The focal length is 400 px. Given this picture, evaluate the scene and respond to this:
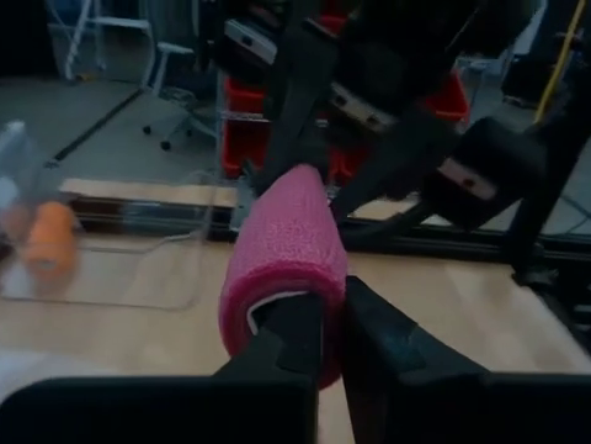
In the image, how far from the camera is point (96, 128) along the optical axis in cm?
306.9

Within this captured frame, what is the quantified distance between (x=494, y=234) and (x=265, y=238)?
2.112ft

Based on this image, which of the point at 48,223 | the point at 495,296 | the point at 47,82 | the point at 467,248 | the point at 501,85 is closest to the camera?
the point at 48,223

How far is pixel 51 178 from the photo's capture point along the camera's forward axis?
0.516 metres

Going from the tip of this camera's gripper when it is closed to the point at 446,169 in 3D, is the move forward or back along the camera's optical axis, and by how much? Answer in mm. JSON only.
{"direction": "forward", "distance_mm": 106}

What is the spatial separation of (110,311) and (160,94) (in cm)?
274.2

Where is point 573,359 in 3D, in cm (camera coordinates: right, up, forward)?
(32.4, -16.0, 46.2)

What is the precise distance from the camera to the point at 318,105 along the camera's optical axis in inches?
7.62

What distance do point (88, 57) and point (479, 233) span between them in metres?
4.772

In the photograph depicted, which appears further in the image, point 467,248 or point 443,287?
point 467,248

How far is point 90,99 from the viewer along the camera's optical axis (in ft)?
11.972

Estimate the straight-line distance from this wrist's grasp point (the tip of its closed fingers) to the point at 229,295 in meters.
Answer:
0.030

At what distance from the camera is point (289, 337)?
0.069m

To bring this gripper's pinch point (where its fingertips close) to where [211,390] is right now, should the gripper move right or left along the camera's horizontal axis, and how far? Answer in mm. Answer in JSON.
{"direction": "left", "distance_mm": 16}

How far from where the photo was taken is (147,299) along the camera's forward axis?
1.510 ft

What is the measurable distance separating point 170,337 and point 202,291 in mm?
79

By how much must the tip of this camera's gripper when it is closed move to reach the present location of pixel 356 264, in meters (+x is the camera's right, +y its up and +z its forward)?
(0.078, -0.041, 0.464)

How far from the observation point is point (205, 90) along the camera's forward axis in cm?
283.5

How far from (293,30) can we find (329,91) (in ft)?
0.113

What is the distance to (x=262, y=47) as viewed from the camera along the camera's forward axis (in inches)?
8.57

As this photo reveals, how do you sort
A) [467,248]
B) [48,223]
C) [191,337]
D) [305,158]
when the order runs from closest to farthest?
[305,158] < [191,337] < [48,223] < [467,248]

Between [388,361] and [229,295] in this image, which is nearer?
[388,361]

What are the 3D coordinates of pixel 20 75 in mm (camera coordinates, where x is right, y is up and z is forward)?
(-2629, 1394, 3746)

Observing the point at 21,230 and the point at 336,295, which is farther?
the point at 21,230

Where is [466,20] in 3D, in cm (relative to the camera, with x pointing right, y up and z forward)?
(7.9, 9.3, 18.4)

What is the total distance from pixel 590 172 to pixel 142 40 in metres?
4.709

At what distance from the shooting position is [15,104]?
327.7 cm
